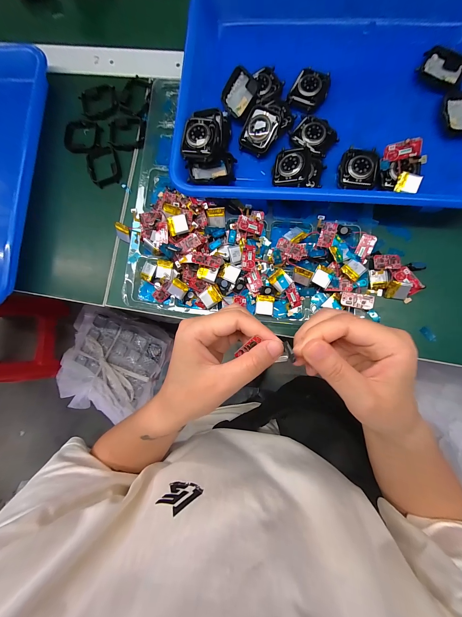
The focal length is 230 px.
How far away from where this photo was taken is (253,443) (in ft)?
0.938

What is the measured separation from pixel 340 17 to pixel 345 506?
1.664 ft

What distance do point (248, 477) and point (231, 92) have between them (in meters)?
0.406

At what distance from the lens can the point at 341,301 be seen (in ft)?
0.787

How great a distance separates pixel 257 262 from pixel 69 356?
0.921m

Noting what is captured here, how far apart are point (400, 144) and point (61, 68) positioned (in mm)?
405

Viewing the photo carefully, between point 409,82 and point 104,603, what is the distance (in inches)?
19.07

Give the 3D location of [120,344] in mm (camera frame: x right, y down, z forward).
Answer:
(-382, 124, 806)

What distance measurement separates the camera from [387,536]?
0.212 m

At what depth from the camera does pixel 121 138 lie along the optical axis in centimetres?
29.2

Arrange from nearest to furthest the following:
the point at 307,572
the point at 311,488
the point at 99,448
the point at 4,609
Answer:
the point at 4,609, the point at 307,572, the point at 311,488, the point at 99,448

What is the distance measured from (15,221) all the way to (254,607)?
0.404 metres

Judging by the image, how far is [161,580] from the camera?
5.67 inches

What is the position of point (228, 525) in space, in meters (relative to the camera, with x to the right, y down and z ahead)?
(-0.002, 0.170, 0.183)

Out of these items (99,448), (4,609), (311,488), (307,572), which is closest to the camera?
(4,609)

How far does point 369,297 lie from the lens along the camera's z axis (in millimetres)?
232

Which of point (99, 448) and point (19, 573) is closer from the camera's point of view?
point (19, 573)

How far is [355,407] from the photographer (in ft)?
0.524

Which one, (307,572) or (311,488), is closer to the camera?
(307,572)

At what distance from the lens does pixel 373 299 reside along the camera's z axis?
0.758 ft

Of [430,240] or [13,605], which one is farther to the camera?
[430,240]

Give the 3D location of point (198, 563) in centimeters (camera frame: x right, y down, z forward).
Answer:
(-2.2, 17.1, 15.7)

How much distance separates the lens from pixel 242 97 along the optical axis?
0.253 m
